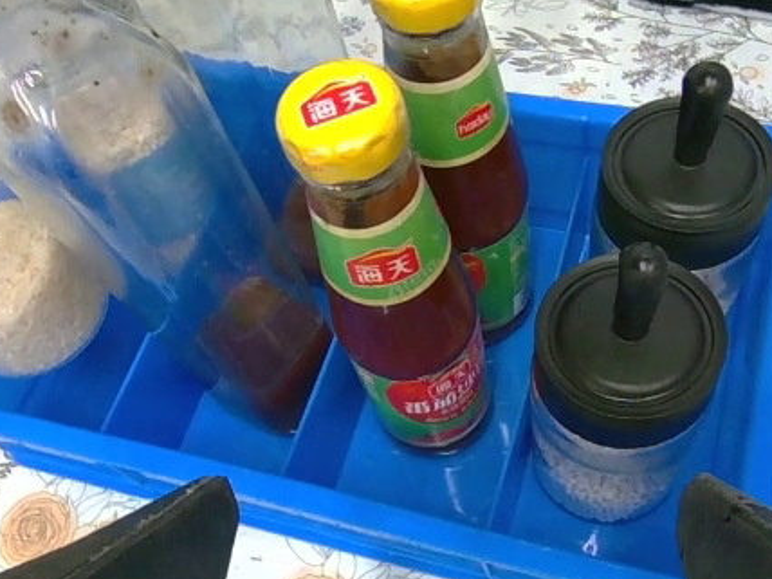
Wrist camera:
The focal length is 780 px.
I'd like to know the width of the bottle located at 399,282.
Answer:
About 0.041 metres
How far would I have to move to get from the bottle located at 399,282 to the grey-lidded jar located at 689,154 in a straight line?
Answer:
About 0.111 metres
